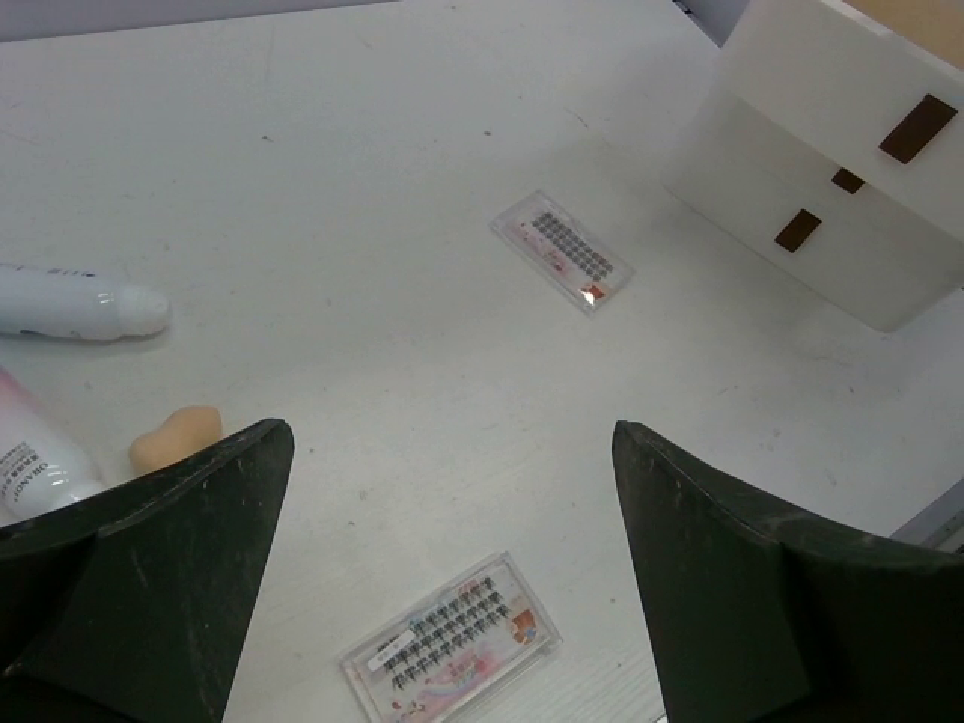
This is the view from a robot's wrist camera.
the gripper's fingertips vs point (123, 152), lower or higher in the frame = lower
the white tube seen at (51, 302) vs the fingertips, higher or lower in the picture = higher
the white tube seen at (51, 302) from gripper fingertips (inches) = 13.3
